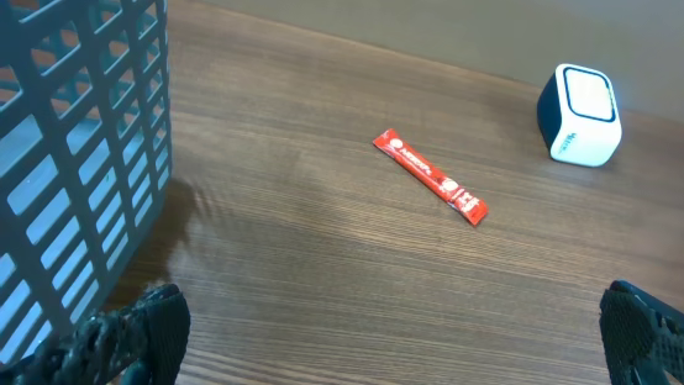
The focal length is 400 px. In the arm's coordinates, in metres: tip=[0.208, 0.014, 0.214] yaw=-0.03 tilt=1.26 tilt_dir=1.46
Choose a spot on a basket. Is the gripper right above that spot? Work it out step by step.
Basket: pixel (62, 16)
Going straight down, the gripper lands: below the picture
Error right in the picture ≈ -0.133 m
Error up in the picture ≈ 0.109 m
Picture right, in the arm's axes = (cos(yaw), sin(yaw)) = (cos(-0.03), sin(-0.03)) = (1.000, -0.030)
Picture up, in the arm's axes = (-sin(yaw), cos(yaw)) = (0.030, 1.000)
Move = error right × picture right + error up × picture up = -0.133 × (1.000, -0.030) + 0.109 × (0.030, 1.000) = (-0.130, 0.113) m
Target = tip + move = (0.208, 0.014) + (-0.130, 0.113) = (0.078, 0.127) m
Length of the move = √((-0.130)² + 0.113²) = 0.172 m
Lined up (within 0.02 m)? 0.172 ≥ 0.02, so no
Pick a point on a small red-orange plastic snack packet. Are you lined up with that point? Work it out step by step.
Small red-orange plastic snack packet: pixel (393, 146)
Going straight down, the gripper lands: below the picture
Error right in the picture ≈ 0.049 m
Error up in the picture ≈ 0.312 m
Picture right, in the arm's axes = (cos(yaw), sin(yaw)) = (cos(-0.03), sin(-0.03)) = (1.000, -0.030)
Picture up, in the arm's axes = (-sin(yaw), cos(yaw)) = (0.030, 1.000)
Move = error right × picture right + error up × picture up = 0.049 × (1.000, -0.030) + 0.312 × (0.030, 1.000) = (0.058, 0.311) m
Target = tip + move = (0.208, 0.014) + (0.058, 0.311) = (0.266, 0.325) m
Length of the move = √(0.058² + 0.311²) = 0.316 m
Lined up (within 0.02 m)? 0.316 ≥ 0.02, so no
